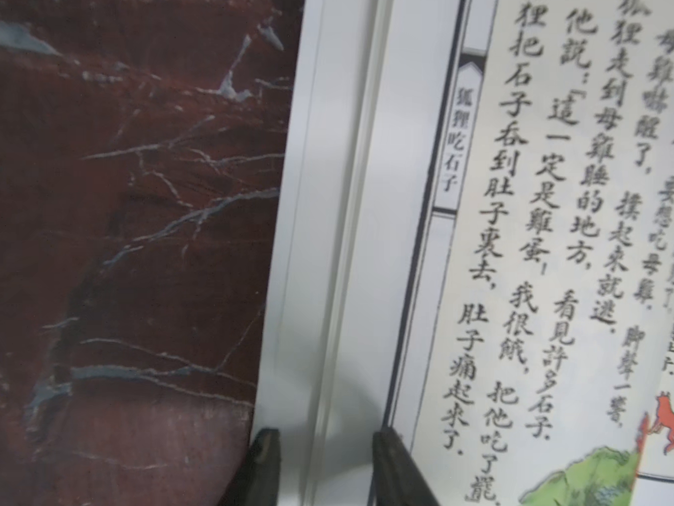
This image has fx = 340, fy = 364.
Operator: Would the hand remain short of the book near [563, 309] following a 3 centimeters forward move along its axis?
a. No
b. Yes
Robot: a.
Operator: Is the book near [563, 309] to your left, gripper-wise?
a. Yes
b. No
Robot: b.
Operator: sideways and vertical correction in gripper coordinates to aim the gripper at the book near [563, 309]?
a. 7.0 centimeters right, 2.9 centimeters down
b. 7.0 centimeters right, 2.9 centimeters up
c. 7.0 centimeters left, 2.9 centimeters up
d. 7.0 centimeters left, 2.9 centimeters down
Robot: b.
